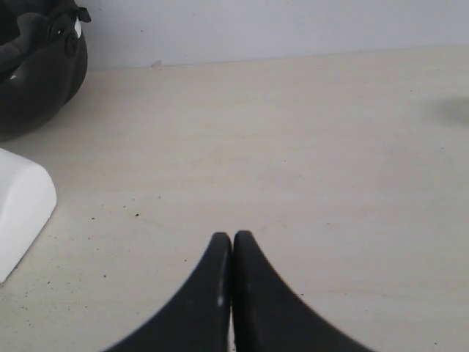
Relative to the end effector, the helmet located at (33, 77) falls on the left.
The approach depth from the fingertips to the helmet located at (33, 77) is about 13 in.
